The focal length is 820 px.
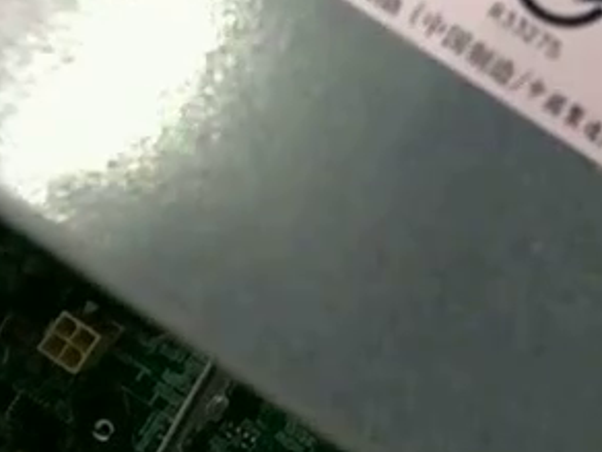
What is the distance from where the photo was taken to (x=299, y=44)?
0.042m

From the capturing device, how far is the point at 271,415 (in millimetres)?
183

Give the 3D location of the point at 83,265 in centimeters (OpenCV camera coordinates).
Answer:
(-1.1, 0.2, 4.3)

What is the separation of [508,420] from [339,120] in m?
0.017

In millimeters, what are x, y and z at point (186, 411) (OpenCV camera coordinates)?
(-24, 41, 185)

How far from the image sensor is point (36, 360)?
0.620 feet

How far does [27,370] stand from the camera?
18.9cm

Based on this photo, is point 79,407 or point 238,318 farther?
point 79,407

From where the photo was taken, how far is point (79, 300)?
0.188 meters

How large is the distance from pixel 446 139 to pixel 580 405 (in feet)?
0.050

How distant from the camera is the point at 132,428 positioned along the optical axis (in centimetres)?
18.6

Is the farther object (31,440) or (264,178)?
(31,440)

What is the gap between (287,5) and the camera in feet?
0.139

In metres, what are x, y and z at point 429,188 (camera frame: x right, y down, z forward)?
(0.007, -0.002, 0.041)

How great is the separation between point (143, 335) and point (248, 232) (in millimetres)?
150

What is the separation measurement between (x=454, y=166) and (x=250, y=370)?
0.015 meters

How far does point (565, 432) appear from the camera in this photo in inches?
1.58

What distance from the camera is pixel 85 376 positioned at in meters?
0.188

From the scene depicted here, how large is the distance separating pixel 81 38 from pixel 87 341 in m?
0.146
